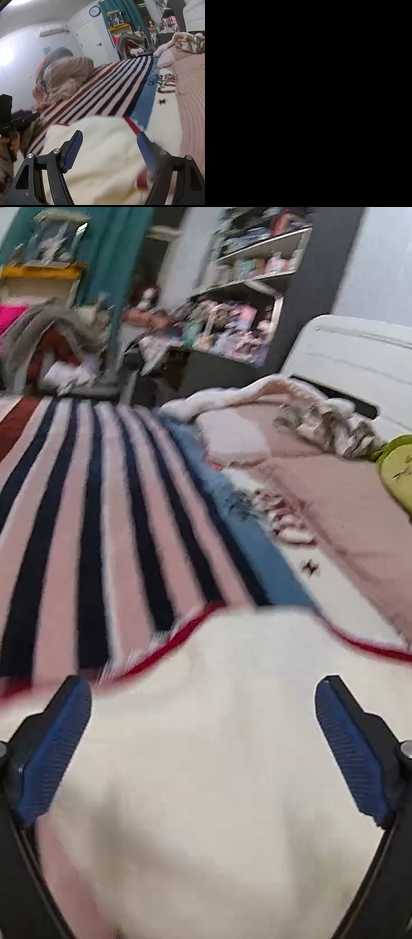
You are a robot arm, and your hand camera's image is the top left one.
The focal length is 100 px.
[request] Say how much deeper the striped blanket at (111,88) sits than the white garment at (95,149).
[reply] 36.1 cm.
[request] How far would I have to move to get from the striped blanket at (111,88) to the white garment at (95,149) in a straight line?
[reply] 41.9 cm.
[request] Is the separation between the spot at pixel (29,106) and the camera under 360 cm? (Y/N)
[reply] Y.
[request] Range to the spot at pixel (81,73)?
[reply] 83.3 cm.
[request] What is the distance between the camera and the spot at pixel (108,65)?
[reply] 119.9 cm.
